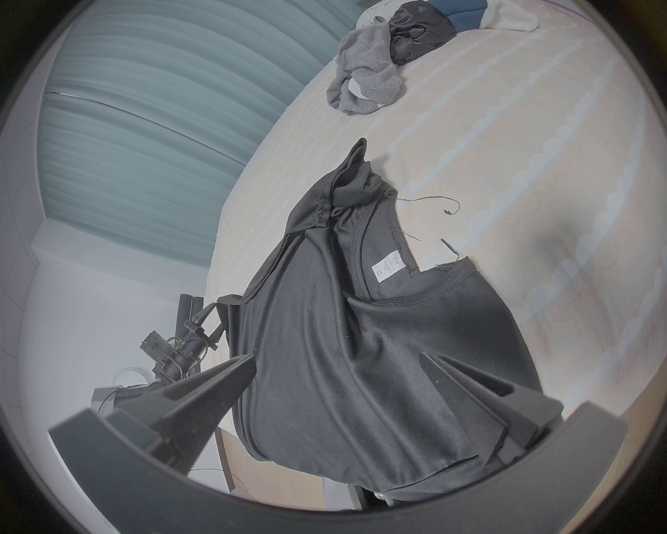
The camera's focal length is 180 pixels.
**Question:** What's the spatial distance between pixel (x=375, y=226) and pixel (x=285, y=398)?
[A] 26.9 centimeters
[B] 17.6 centimeters
**Answer:** A

**Question:** Need depth of pixel (x=299, y=430) from the camera.
[A] 37.2 centimeters
[B] 19.1 centimeters
[C] 72.8 centimeters
**Answer:** B

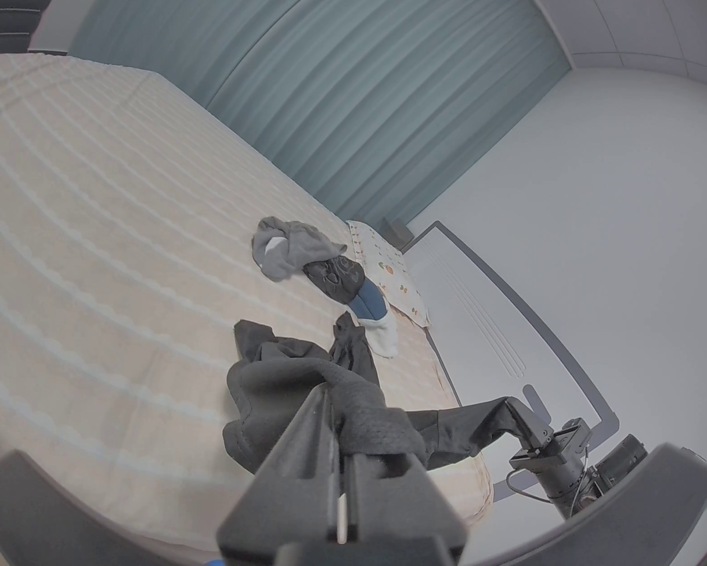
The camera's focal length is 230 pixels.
**Question:** What's the spatial distance between pixel (x=231, y=166) and pixel (x=374, y=223)?
[A] 555.2 centimeters
[B] 127.5 centimeters
[C] 266.0 centimeters
[D] 1158.8 centimeters
**Answer:** B

**Question:** Need depth of pixel (x=231, y=166) from the camera.
[A] 150.1 centimeters
[B] 621.8 centimeters
[C] 305.5 centimeters
[D] 73.7 centimeters
**Answer:** D

